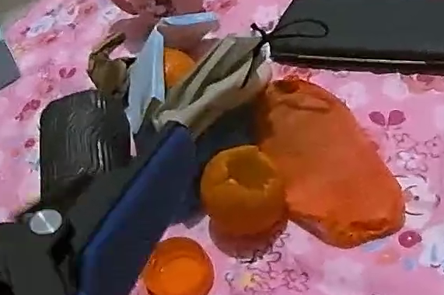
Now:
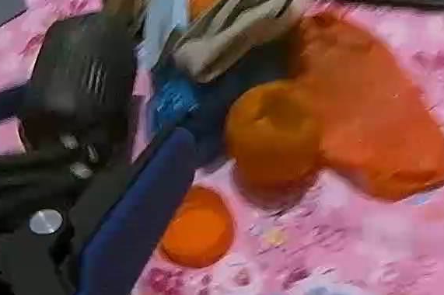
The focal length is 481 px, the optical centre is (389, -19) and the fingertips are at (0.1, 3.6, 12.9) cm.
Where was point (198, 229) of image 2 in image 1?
[181, 275]
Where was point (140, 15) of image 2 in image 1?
[124, 84]
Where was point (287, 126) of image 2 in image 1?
[254, 184]
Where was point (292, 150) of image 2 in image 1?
[260, 205]
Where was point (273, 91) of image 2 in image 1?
[241, 153]
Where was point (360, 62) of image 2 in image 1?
[320, 123]
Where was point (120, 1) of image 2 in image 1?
[105, 72]
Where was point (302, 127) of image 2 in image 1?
[267, 185]
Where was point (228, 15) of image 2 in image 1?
[198, 88]
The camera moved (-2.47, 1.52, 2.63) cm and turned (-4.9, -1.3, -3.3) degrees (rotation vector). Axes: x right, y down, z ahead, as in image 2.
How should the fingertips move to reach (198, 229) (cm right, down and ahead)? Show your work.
Match in image 1: (181, 275)
Lens distortion: too large to triangulate
Estimated depth: about 19.4 cm
Right of the camera: about -9.1 cm
Down from the camera: about 11.8 cm
Offset = (right, down, depth) - fingertips = (-9.1, 11.8, 19.4) - (0.1, 3.6, 12.9) = (-9.2, 8.2, 6.5) cm
Between the fingers? no
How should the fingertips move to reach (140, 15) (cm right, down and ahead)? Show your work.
Match in image 1: (124, 84)
Lens distortion: too large to triangulate
Estimated depth: about 30.6 cm
Right of the camera: about -17.6 cm
Down from the camera: about 2.4 cm
Offset = (right, down, depth) - fingertips = (-17.6, 2.4, 30.6) - (0.1, 3.6, 12.9) = (-17.7, -1.2, 17.7) cm
Between the fingers? no
